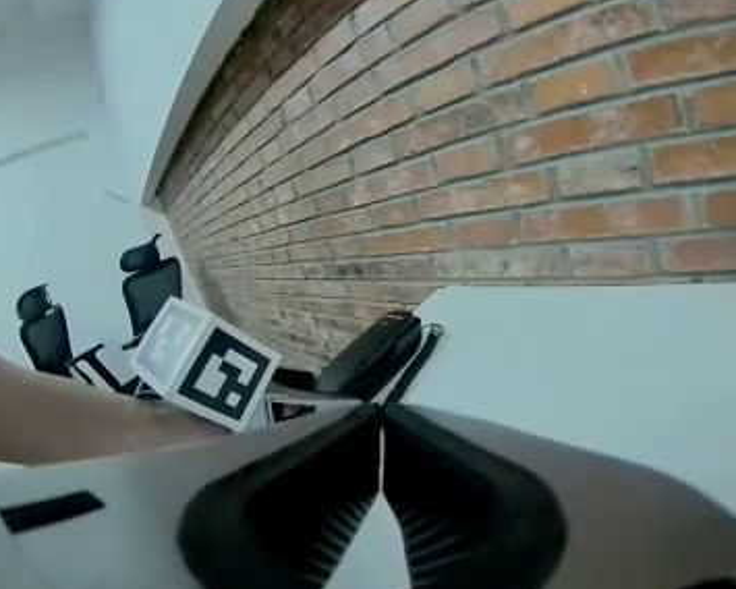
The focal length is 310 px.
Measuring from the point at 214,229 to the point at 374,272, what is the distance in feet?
3.185

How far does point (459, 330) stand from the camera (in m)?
0.442

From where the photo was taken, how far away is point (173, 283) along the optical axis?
4.988ft

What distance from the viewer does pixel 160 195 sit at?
186.8cm

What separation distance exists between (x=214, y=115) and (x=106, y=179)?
1.636 metres

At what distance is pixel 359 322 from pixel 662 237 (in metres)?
0.688

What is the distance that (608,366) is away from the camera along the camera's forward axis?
272 millimetres

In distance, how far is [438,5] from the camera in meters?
0.317

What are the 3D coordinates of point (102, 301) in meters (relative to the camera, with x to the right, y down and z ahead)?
(-1.853, 0.113, 1.875)

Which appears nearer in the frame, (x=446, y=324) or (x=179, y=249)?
(x=446, y=324)

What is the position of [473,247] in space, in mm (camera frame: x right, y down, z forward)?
(174, -74, 494)

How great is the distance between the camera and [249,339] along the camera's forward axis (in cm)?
22.1

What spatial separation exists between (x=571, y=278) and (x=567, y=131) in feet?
0.684

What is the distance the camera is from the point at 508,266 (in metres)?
0.466

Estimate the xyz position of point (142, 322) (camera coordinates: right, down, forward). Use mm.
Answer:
(-1260, 191, 1585)

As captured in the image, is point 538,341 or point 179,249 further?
point 179,249

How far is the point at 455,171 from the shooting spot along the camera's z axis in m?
0.446

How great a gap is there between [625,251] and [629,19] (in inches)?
11.17

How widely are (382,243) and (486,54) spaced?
39.8 centimetres

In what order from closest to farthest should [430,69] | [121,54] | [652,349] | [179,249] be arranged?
[652,349] < [430,69] < [121,54] < [179,249]

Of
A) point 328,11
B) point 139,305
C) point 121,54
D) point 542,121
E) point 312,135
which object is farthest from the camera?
point 139,305

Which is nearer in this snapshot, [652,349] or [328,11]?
[652,349]

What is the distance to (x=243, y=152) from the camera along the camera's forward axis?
0.852m
